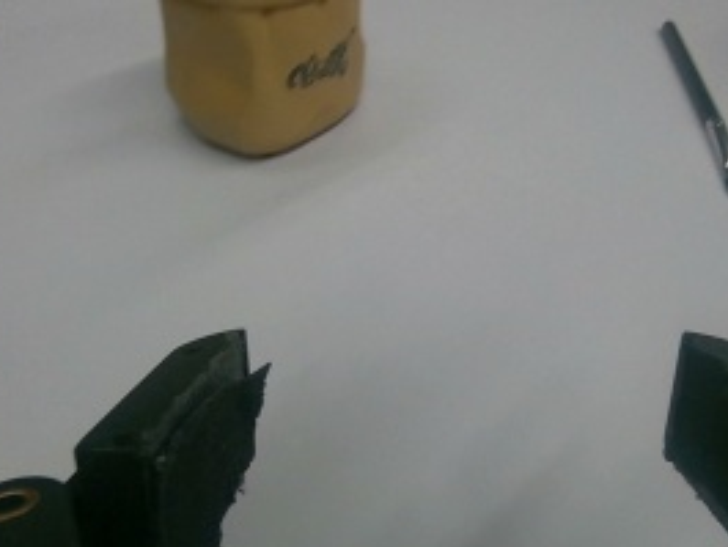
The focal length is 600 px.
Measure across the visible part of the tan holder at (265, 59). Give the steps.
Actual size ≈ 7.8 cm
Edges: (168, 78), (361, 78)
Size in pixels = 361 - 168 = 193 px
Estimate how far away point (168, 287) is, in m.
0.206
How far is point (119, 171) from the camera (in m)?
0.240
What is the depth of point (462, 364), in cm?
19.6
